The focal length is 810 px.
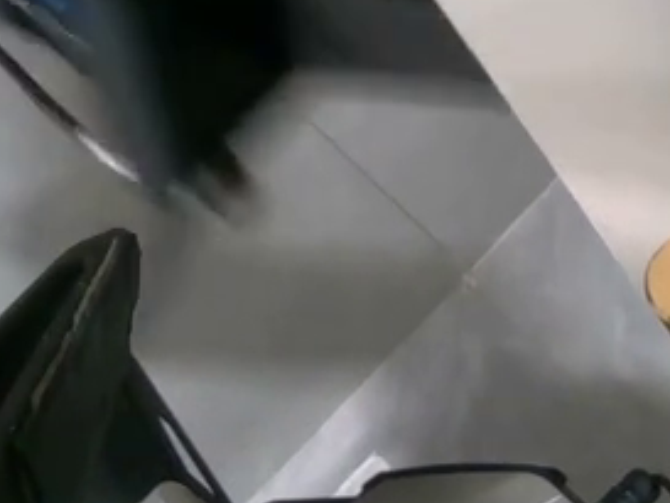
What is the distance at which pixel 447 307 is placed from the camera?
3.198 ft

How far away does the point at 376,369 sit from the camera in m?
0.99

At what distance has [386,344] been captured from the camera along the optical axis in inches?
38.43

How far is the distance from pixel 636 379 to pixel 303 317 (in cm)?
35.8

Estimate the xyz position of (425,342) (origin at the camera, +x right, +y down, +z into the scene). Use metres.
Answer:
(0.114, 0.113, 0.984)

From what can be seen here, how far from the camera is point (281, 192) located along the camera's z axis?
779 mm

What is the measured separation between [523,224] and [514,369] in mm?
174

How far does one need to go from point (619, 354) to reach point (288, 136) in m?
0.40

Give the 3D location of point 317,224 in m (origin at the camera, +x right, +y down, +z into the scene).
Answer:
(-0.016, -0.027, 0.813)

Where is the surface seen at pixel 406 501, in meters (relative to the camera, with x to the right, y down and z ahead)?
(0.058, 0.202, 0.635)

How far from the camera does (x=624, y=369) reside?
2.602 ft

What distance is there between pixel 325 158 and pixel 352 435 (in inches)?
16.28

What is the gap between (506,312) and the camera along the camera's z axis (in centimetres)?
91.4

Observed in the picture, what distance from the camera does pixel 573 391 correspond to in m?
0.82

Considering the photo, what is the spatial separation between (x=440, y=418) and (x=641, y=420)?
0.813 ft

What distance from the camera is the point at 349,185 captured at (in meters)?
0.80

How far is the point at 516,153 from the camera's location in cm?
88.2
